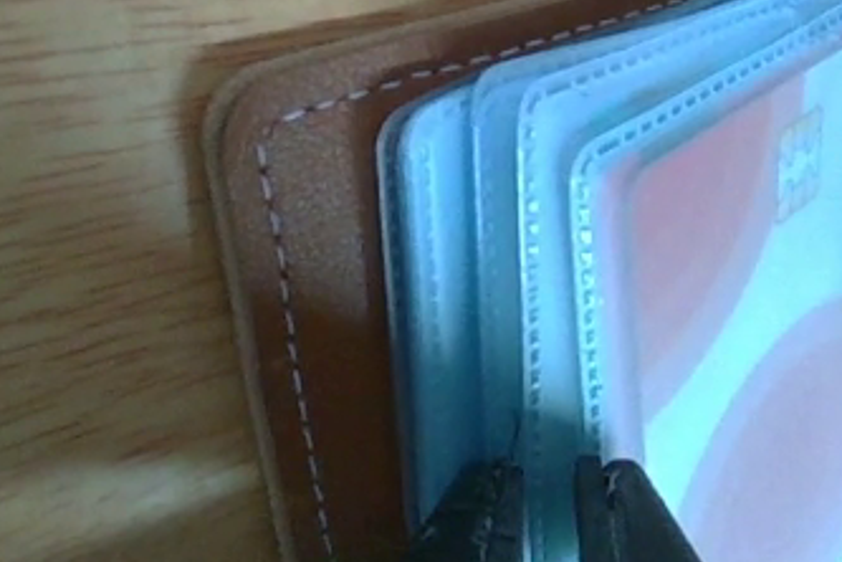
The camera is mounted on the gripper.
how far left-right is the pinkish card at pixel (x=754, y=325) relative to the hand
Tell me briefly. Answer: Roughly 2.2 cm right.
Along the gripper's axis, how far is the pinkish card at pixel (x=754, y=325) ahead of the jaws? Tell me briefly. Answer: The pinkish card at pixel (x=754, y=325): 1.8 cm.
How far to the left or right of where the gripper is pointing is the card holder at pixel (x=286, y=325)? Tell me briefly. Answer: 2.1 cm left, more or less.
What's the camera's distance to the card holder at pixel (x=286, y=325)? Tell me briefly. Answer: Around 7.8 cm.
